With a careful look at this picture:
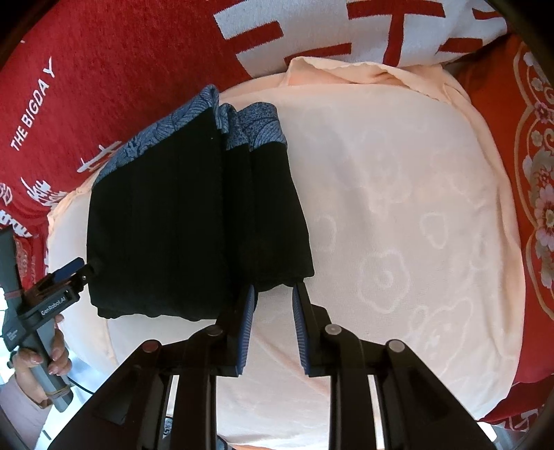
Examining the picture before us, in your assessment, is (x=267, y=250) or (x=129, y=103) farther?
(x=129, y=103)

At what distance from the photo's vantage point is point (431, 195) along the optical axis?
15.7 centimetres

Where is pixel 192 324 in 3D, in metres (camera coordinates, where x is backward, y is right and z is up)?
(-0.206, -0.087, -0.097)

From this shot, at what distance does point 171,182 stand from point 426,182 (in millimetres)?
228

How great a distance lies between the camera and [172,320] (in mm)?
213

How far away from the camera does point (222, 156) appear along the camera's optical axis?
0.508 feet

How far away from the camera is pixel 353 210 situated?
7.07 inches

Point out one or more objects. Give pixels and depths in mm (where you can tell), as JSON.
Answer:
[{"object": "pants", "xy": [180, 222]}, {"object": "red floral cushion", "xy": [533, 173]}, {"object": "peach towel", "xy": [398, 224], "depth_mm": 165}]

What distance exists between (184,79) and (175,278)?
21.9 centimetres

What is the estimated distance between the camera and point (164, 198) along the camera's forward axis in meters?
0.150

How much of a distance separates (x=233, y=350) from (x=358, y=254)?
14.0cm

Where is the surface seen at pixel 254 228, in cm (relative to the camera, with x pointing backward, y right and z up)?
(-14.2, -1.2, 0.5)

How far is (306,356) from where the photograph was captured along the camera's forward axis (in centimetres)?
7.0

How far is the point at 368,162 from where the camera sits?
0.178 m

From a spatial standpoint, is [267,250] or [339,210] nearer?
[267,250]

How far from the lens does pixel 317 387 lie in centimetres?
17.2

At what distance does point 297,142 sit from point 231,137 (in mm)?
75
